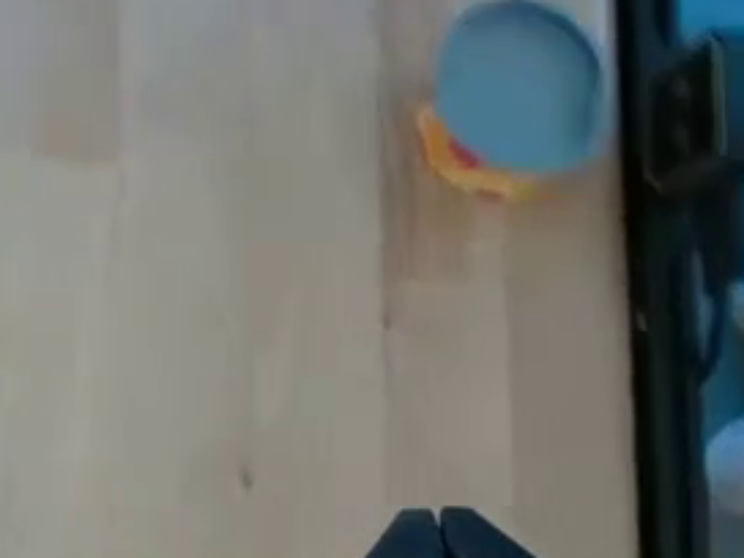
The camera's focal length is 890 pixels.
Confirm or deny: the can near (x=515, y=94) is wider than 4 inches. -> No
